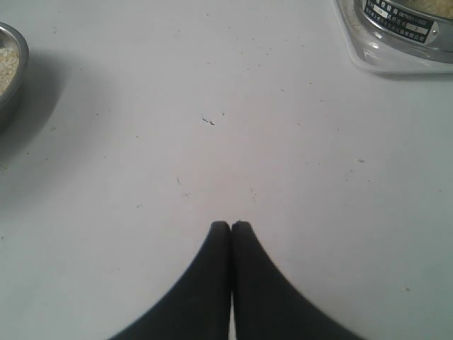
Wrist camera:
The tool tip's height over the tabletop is 0.106 meters.
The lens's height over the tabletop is 0.217 meters.
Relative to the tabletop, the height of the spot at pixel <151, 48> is 0.000 meters.
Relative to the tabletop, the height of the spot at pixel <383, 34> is 0.015 meters.
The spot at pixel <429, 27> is 0.040 meters above the tabletop.
